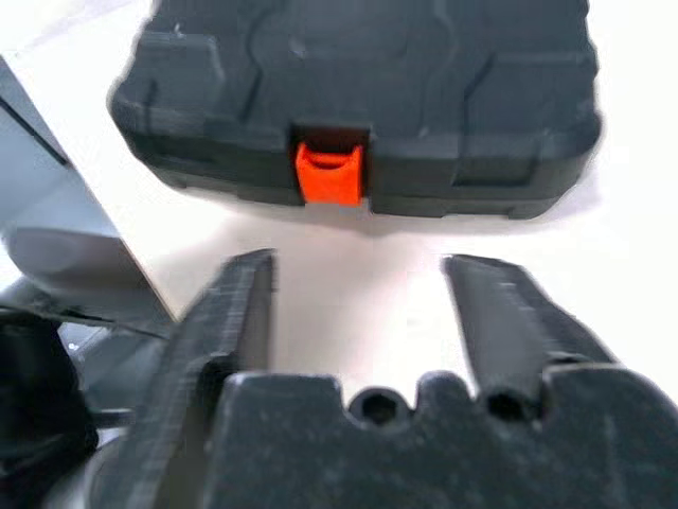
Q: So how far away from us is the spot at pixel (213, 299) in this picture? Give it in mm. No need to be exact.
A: 74 mm.
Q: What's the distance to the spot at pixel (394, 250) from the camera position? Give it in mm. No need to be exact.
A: 213 mm.
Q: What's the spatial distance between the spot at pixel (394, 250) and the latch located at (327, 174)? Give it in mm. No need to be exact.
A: 58 mm.
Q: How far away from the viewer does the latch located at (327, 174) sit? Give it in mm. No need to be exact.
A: 178 mm.
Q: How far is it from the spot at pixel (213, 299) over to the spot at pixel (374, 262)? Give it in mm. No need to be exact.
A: 144 mm.
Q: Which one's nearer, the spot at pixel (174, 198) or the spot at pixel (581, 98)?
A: The spot at pixel (581, 98).
